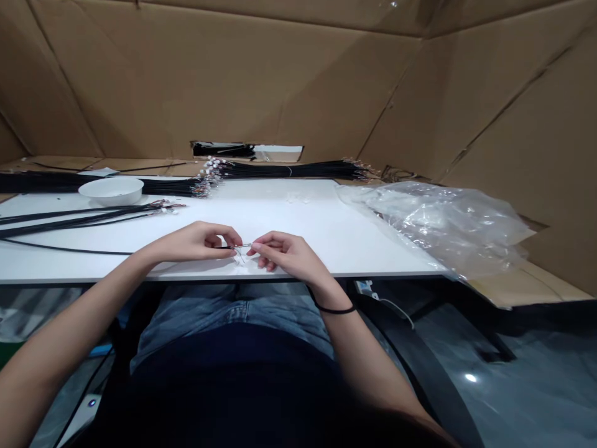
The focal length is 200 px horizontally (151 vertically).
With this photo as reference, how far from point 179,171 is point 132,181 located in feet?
0.69

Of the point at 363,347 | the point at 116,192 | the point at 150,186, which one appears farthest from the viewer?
the point at 150,186

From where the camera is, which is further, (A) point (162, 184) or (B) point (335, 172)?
(B) point (335, 172)

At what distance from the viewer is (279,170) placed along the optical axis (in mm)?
615

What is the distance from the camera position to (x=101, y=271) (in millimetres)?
216

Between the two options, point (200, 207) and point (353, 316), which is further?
point (200, 207)

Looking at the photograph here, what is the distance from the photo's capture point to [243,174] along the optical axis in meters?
0.56

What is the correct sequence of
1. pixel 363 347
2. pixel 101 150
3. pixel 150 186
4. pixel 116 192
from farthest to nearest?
1. pixel 101 150
2. pixel 150 186
3. pixel 116 192
4. pixel 363 347

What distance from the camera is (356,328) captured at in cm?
26.8

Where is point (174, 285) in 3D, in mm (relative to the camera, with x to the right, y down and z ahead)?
(-248, 166, 351)

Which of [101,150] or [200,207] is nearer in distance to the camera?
[200,207]

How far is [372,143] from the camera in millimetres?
784

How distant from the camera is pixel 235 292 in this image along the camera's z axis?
1.342 feet

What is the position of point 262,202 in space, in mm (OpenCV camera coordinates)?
(-89, -70, 475)

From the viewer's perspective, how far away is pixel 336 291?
27.0 centimetres

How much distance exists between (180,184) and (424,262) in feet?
1.76

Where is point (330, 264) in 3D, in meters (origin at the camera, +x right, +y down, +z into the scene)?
(0.050, 0.090, 0.357)

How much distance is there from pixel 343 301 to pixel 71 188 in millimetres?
632

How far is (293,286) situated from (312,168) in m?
0.51

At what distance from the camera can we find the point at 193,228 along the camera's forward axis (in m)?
0.23

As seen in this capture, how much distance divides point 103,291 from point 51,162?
633 millimetres

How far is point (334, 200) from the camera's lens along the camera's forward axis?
21.81 inches

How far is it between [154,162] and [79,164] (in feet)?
0.67
